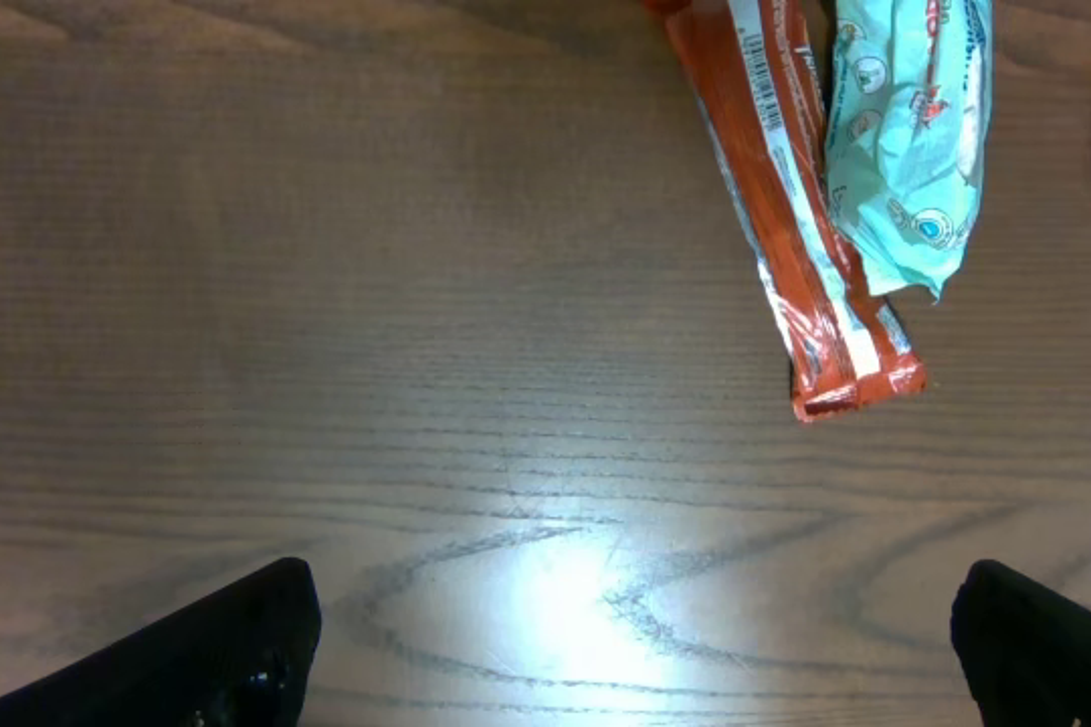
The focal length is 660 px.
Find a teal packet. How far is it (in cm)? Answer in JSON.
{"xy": [914, 43], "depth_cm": 20.6}
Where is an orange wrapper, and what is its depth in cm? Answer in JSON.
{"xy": [738, 39], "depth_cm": 21.3}
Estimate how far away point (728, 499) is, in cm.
27.4
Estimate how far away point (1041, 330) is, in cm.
27.6
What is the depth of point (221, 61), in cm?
22.0
